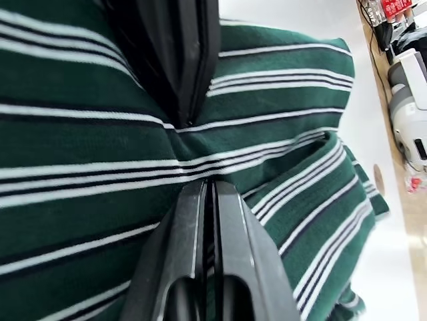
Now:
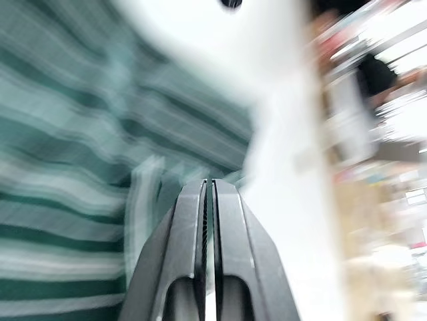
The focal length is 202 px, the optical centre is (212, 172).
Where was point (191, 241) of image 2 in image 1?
on the gripper
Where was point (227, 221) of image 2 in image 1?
on the gripper
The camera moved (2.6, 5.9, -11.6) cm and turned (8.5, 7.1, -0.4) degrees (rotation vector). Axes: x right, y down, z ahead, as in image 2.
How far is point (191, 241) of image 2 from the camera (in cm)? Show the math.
Match in image 1: it moves with the camera, so can't triangulate
Depth ~ 6.2 cm
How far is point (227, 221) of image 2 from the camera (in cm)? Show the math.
Match in image 1: it moves with the camera, so can't triangulate
Depth ~ 6.7 cm
